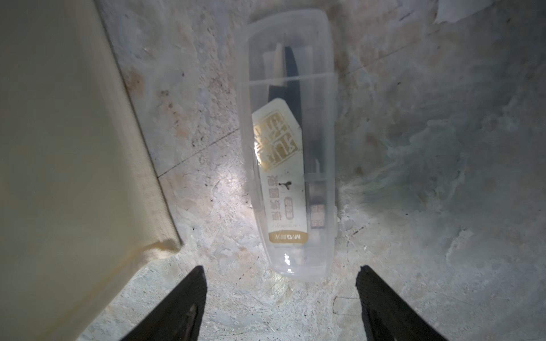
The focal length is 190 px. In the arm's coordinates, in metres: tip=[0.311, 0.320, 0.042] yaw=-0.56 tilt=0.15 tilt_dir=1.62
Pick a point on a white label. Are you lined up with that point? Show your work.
White label: at (277, 129)
Going straight down, the gripper lands at: (280, 249)
Error right in the picture ≈ -0.002 m
Error up in the picture ≈ 0.065 m
Picture right, in the arm's axes = (cos(yaw), sin(yaw)) = (cos(-0.56), sin(-0.56)) = (0.847, -0.531)
Picture up, in the arm's axes = (-sin(yaw), cos(yaw)) = (0.531, 0.847)
Move = error right · picture right + error up · picture up = -0.002 · (0.847, -0.531) + 0.065 · (0.531, 0.847) = (0.033, 0.056) m
Target = tip + move = (0.311, 0.320) + (0.033, 0.056) = (0.344, 0.376) m
Length of the move = √(0.033² + 0.056²) = 0.065 m
Lined up (within 0.02 m)? 0.065 ≥ 0.02, so no
